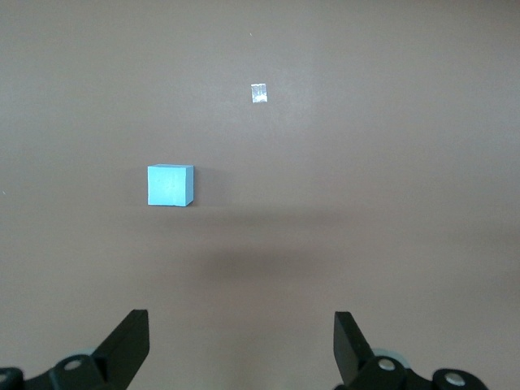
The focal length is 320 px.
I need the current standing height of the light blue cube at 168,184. I'd say 5.3 cm.
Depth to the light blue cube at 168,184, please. Approximately 49.5 cm.
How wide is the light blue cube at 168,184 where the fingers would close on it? My estimate is 7.2 cm.
